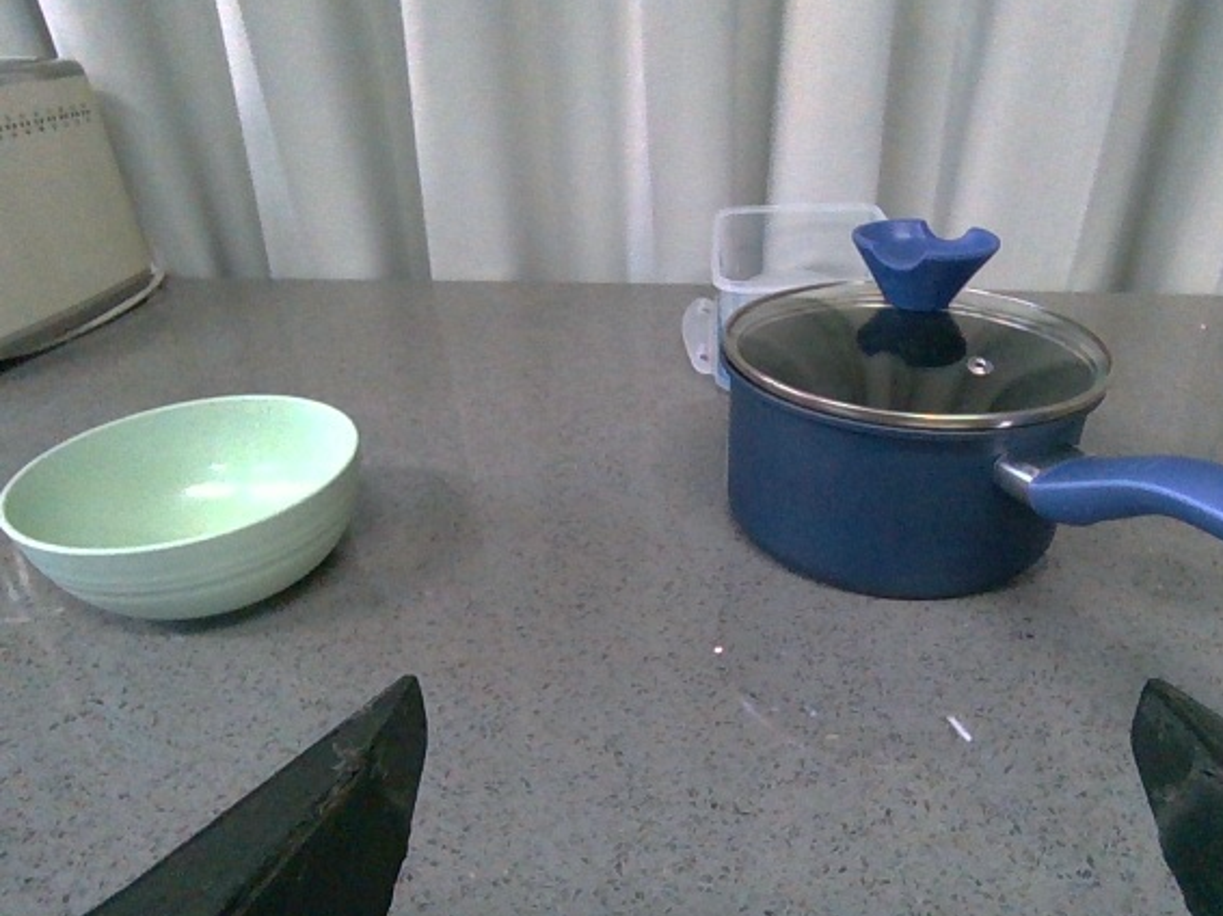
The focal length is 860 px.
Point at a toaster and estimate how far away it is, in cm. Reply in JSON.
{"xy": [74, 249], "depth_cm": 66.5}
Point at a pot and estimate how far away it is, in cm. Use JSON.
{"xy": [910, 463], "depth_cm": 33.2}
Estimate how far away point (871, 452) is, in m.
0.335
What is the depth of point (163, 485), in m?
0.406
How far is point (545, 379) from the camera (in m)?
0.591
